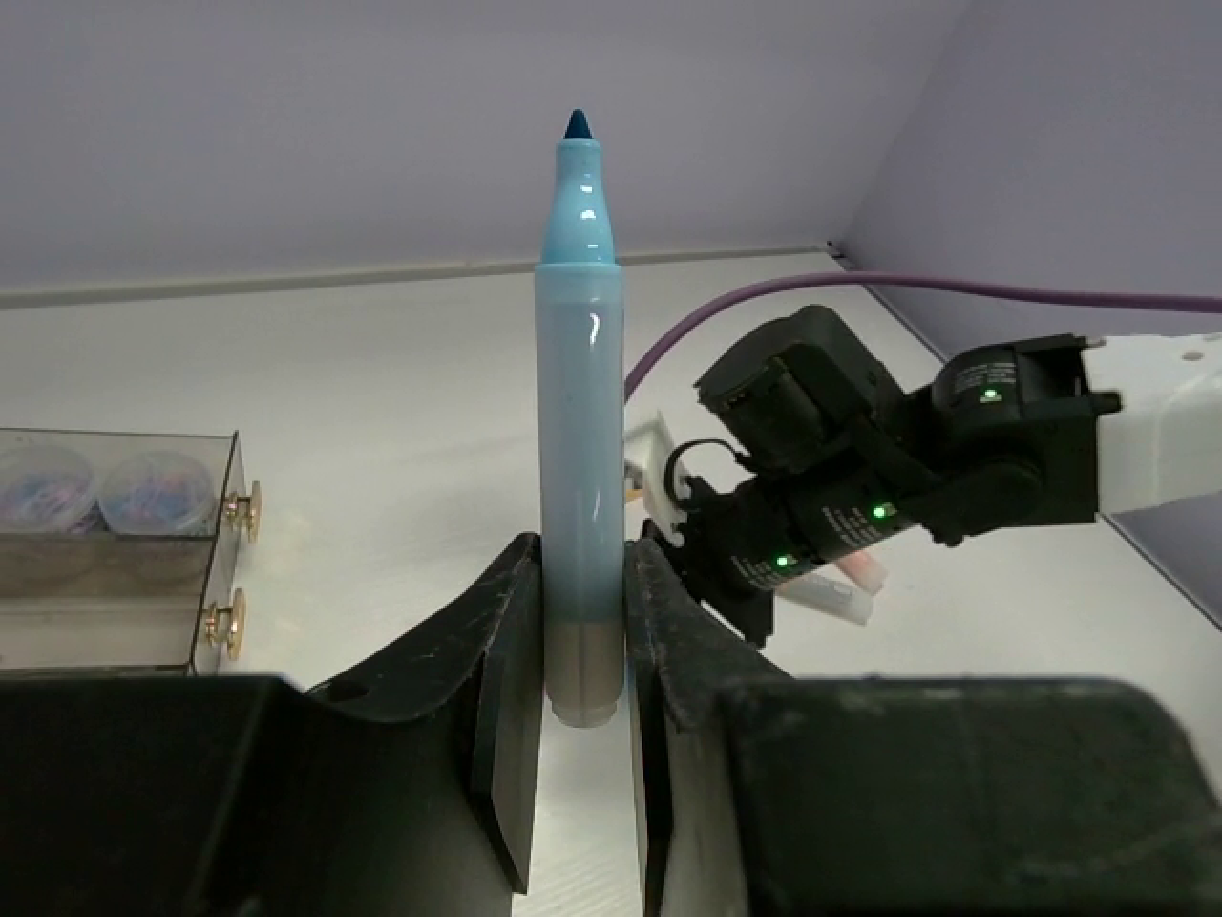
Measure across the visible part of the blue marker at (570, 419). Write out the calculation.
Real size ≈ 1.4 cm
Edge pixels: (539, 419), (621, 419)
Size in the image = 621 − 539 = 82 px
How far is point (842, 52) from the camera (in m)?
0.804
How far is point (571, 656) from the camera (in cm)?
12.3
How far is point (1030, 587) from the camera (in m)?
0.655
